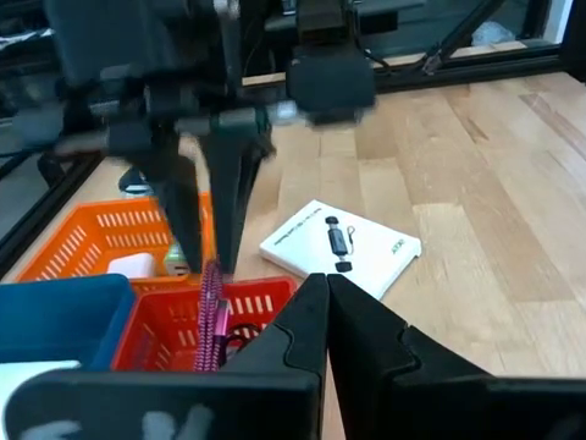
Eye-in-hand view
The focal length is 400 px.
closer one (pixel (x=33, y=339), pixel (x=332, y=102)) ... pixel (x=332, y=102)
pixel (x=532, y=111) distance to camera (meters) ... 0.521
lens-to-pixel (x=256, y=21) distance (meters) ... 0.900
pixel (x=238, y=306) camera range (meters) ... 0.266
